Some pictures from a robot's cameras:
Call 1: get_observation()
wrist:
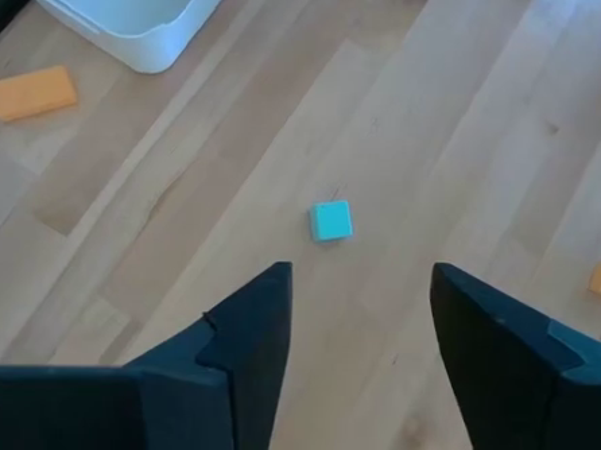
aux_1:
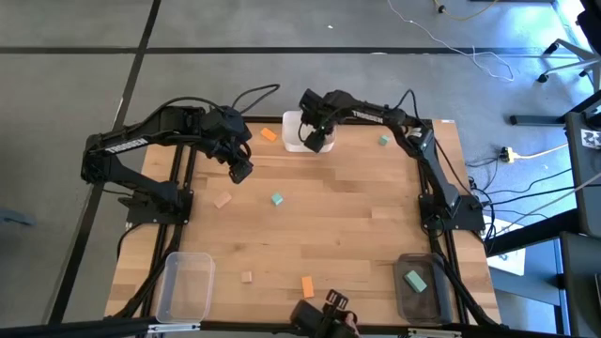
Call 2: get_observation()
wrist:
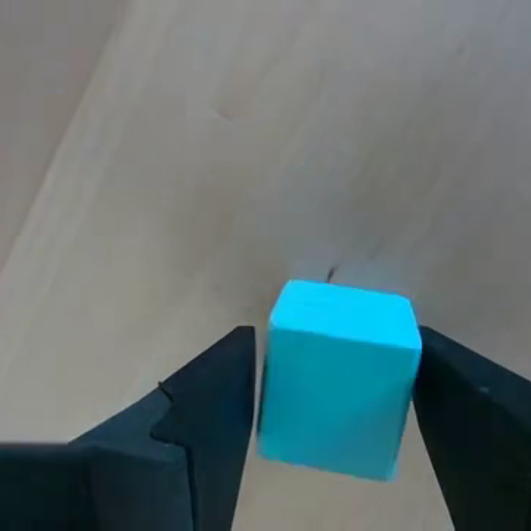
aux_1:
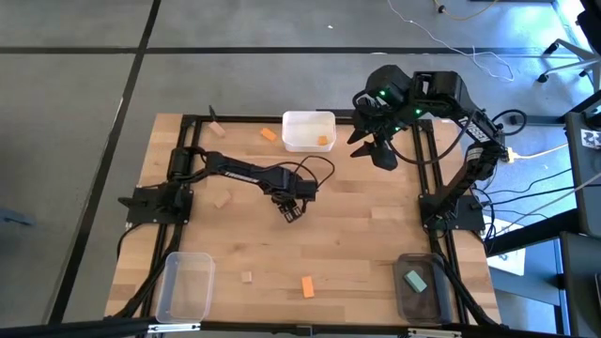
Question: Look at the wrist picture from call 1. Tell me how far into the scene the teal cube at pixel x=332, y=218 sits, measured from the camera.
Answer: 37.6 centimeters

